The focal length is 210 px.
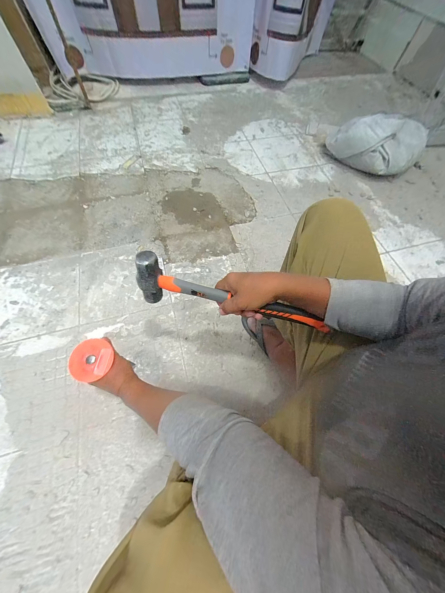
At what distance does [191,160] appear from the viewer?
1085 millimetres

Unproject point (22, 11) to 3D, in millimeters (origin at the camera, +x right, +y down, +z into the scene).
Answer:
(-1048, -1494, 1091)

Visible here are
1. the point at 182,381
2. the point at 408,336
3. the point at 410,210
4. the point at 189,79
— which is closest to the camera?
the point at 408,336

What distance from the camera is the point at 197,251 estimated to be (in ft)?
2.76

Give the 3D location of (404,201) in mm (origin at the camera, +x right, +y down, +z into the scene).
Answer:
(929, -488, 1065)

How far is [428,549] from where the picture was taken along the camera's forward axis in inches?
4.06

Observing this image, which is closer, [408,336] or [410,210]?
[408,336]

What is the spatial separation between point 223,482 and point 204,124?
1.58 m

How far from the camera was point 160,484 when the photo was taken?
514mm

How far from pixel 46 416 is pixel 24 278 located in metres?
0.48

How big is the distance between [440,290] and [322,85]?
2231 millimetres

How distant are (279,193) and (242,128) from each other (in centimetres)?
56.7

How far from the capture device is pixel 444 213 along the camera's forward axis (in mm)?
1059

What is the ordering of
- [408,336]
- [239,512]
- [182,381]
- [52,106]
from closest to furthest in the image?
[239,512] < [408,336] < [182,381] < [52,106]

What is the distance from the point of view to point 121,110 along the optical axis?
1.22 meters

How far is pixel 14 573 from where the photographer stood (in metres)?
0.44

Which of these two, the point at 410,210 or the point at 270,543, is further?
the point at 410,210

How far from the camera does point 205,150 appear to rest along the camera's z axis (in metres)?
1.13

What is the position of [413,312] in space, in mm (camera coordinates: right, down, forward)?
(256, 22, 280)

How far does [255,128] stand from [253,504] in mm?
1602

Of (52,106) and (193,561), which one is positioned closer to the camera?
(193,561)

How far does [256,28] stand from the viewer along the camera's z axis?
4.085ft

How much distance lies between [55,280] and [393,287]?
37.76 inches
